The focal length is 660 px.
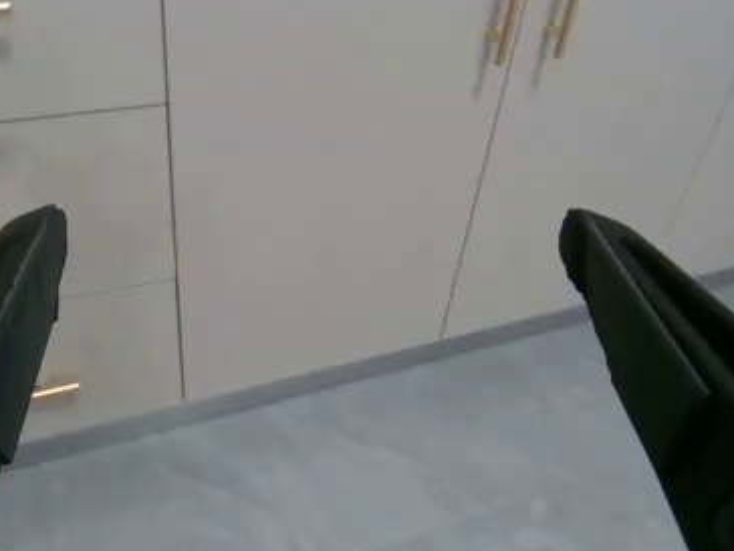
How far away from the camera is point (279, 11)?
61.6cm

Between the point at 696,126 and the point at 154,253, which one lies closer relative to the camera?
the point at 154,253

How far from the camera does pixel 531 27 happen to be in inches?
30.33

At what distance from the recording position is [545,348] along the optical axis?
4.069ft

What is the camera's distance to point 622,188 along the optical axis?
105.8cm

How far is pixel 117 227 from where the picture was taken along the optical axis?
0.684 m

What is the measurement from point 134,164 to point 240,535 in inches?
20.71

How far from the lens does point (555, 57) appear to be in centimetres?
81.8

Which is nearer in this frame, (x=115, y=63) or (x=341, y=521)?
(x=115, y=63)

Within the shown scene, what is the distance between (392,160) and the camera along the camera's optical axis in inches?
31.95

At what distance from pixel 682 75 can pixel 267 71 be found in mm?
606

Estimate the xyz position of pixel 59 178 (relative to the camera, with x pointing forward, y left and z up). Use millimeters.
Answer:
(615, 307, 97)

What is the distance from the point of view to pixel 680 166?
3.567 feet

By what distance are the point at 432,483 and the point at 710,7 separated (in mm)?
739

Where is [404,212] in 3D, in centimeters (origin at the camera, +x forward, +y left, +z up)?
(87.9, -4.5, 8.3)

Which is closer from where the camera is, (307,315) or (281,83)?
(281,83)

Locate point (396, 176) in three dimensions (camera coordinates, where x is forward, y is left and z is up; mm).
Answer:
(830, -33, 124)

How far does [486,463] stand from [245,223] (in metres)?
0.545

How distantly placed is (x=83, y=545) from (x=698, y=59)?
104.5cm

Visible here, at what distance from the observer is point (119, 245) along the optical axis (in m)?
0.700

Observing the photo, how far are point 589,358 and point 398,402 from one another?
37.6 cm
